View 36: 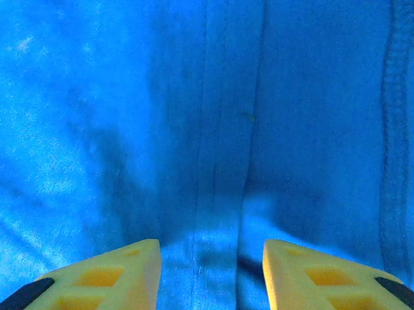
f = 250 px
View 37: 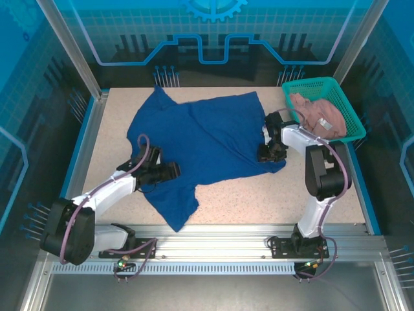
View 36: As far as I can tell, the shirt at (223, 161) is 9.3cm from the camera.
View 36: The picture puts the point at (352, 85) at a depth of 8.2cm.
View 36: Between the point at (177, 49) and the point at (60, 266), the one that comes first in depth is the point at (177, 49).
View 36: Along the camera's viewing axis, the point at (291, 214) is 9.8cm out.
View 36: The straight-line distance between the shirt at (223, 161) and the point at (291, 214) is 3.4cm.
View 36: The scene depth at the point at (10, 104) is 9.2cm.
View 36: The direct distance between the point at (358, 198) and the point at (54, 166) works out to 11.8cm.
